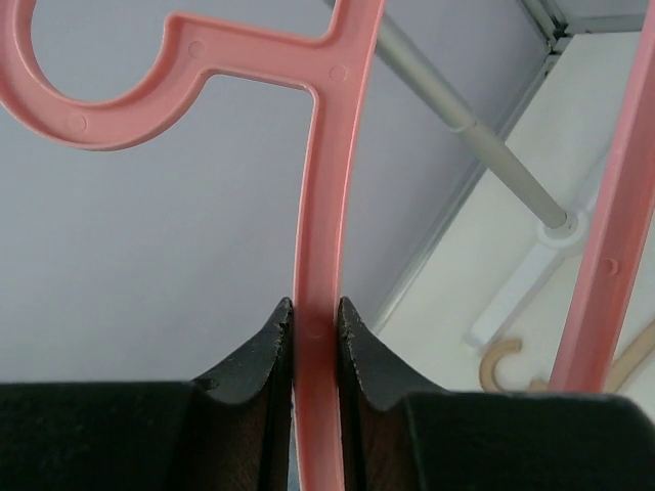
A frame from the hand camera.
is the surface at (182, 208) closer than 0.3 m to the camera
No.
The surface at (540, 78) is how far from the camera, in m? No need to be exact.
0.61 m.
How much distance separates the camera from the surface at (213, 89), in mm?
465 mm.
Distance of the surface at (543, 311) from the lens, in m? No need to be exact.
0.46 m.
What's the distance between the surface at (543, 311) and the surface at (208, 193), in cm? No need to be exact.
43 cm.
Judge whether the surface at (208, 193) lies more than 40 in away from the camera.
No.
